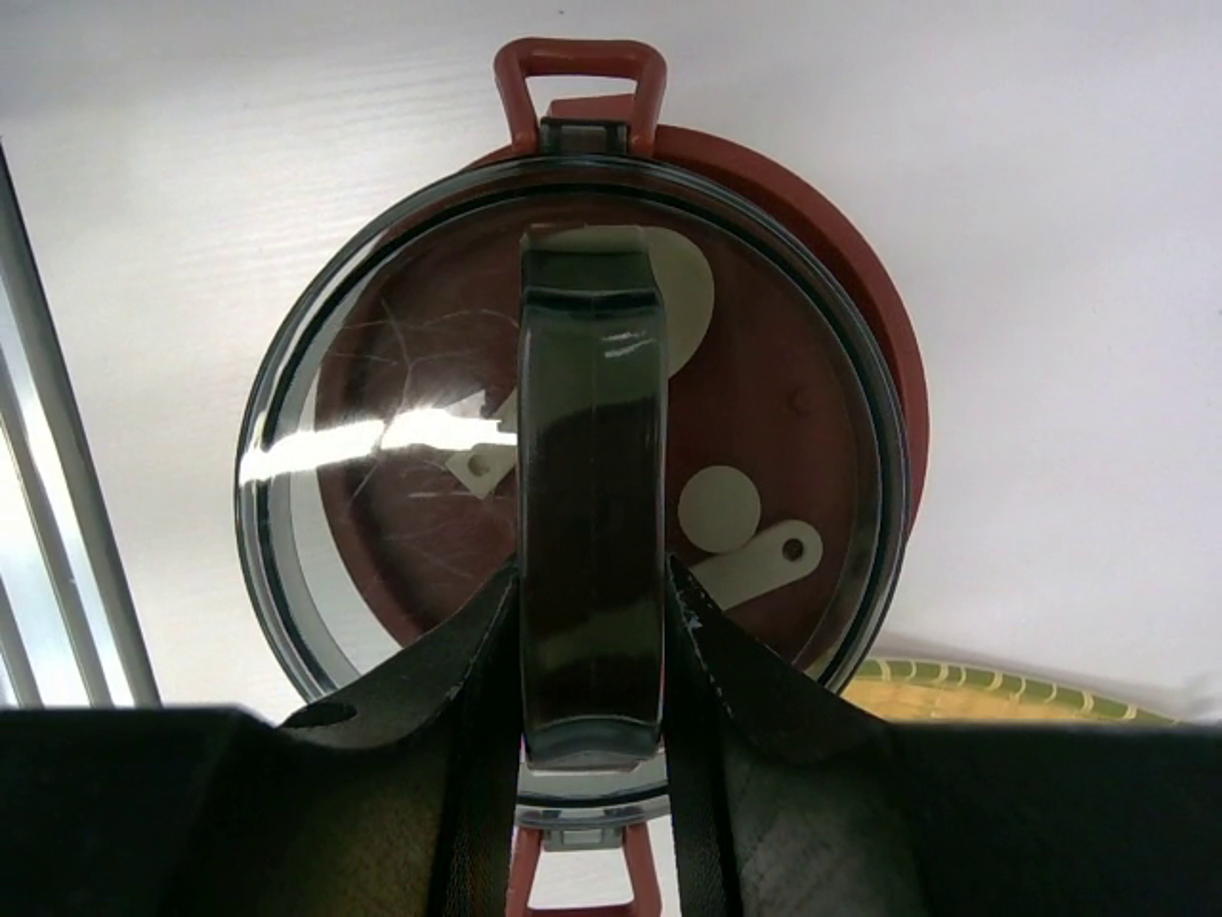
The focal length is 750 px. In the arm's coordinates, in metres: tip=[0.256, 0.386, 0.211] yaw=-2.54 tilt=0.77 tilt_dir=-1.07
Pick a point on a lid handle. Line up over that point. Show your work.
Lid handle: pixel (524, 58)
Going straight down, the gripper lands at: (592, 566)
Offset right in the image ≈ -0.014 m
Offset up in the image ≈ 0.108 m
Image right, in the arm's axes = (cos(yaw), sin(yaw)) = (cos(-2.54), sin(-2.54)) = (-0.824, -0.566)
Image up, in the arm's axes = (-sin(yaw), cos(yaw)) = (0.566, -0.824)
Move = offset right · image right + offset up · image up = -0.014 · (-0.824, -0.566) + 0.108 · (0.566, -0.824) = (0.073, -0.081) m
Target = tip + move = (0.256, 0.386) + (0.073, -0.081) = (0.329, 0.305) m
Length of the move = √(0.073² + (-0.081)²) = 0.109 m
Lined up already (within 0.02 m)? 0.109 ≥ 0.02, so no
